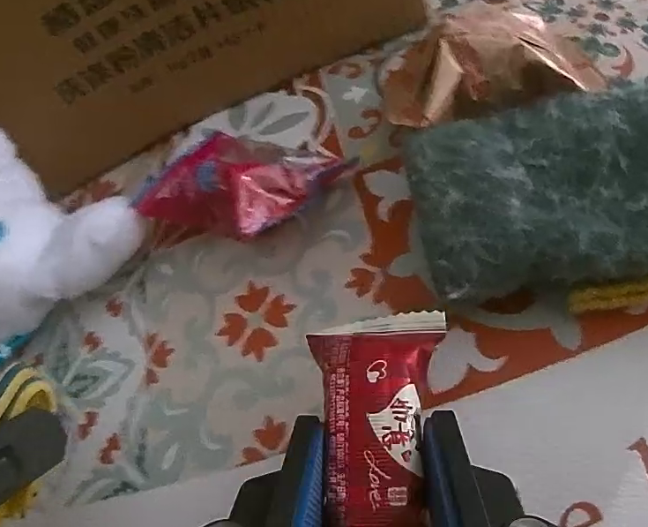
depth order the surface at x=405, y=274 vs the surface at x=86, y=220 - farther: The surface at x=86, y=220
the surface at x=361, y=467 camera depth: 105 mm
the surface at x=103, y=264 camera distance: 200 mm
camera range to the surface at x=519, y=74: 175 mm
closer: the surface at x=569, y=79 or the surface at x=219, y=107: The surface at x=569, y=79
